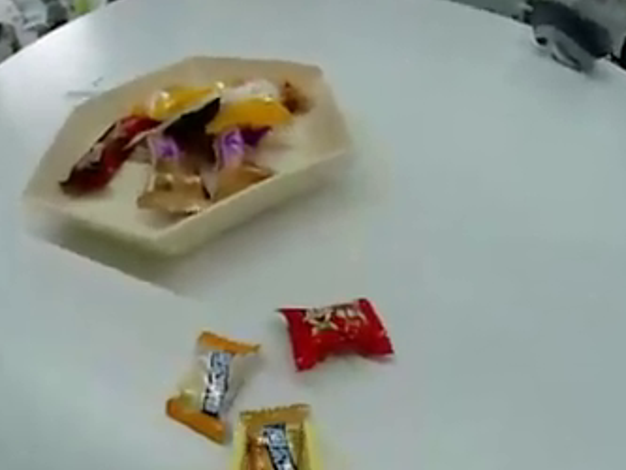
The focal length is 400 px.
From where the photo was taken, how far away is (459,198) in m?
0.235

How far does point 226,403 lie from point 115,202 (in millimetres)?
149

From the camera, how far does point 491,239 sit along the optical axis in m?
0.212

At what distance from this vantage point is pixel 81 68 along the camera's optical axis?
435 millimetres

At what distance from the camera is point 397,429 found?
0.139 metres

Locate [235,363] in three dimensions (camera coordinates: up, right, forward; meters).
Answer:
(-0.053, -0.032, 0.156)

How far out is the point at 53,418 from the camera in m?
0.135

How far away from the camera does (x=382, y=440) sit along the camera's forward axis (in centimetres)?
13.5

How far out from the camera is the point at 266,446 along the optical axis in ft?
0.399

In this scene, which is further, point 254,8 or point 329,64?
point 254,8

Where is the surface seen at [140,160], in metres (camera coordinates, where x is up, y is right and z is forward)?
(0.055, -0.114, 0.249)

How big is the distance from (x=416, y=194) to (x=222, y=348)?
14.6 cm

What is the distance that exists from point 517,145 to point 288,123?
18.4cm

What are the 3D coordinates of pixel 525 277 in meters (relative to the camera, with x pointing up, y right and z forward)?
(-0.017, 0.115, 0.194)

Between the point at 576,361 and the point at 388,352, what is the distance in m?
0.101

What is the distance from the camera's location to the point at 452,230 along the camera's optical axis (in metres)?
0.215

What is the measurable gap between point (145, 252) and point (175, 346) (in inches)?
2.50

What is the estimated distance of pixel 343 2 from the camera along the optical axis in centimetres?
58.7

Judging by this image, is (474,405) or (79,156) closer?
(474,405)

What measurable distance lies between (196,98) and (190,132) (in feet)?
0.125

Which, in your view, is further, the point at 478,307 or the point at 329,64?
the point at 329,64

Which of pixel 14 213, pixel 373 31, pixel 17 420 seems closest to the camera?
pixel 17 420

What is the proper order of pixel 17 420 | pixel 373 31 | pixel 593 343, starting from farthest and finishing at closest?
pixel 373 31
pixel 593 343
pixel 17 420
